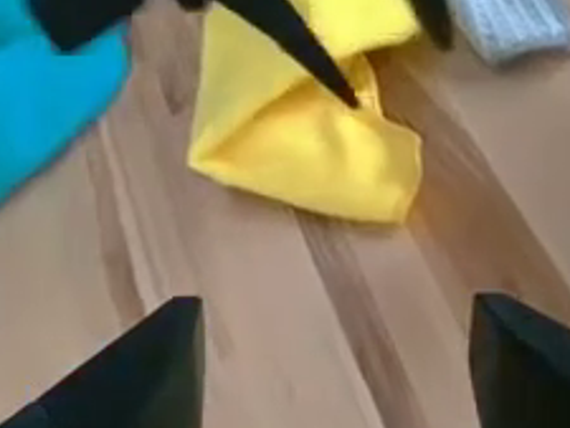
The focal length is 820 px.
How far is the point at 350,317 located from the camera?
1.155 ft

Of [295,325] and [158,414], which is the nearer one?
[158,414]

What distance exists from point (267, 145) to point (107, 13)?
0.400ft

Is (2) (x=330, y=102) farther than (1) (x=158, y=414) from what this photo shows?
Yes

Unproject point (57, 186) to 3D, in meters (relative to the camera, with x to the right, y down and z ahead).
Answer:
(-0.131, -0.016, 0.468)

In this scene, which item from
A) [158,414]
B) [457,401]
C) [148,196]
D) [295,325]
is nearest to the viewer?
[158,414]

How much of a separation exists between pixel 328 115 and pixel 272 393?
0.405ft

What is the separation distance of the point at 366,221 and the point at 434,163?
41 millimetres

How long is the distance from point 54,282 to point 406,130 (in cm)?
20.3

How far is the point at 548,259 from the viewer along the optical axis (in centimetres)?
33.0

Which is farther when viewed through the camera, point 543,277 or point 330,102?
point 330,102

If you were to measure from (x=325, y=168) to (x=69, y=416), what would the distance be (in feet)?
0.977

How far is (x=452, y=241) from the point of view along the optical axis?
0.350 meters

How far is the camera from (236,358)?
36.5 centimetres

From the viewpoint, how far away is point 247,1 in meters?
0.267

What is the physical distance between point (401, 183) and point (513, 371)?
270mm

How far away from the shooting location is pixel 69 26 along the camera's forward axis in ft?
0.884

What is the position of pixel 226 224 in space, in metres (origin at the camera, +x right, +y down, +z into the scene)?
(-0.029, 0.005, 0.404)

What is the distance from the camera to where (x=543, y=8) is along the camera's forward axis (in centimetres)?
37.0

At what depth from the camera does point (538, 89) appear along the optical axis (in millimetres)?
369

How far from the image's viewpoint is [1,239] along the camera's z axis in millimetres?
466

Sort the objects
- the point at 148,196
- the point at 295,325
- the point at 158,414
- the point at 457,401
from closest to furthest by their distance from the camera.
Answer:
the point at 158,414 → the point at 457,401 → the point at 295,325 → the point at 148,196

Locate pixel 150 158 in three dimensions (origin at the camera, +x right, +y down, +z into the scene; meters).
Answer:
(-0.074, -0.031, 0.449)
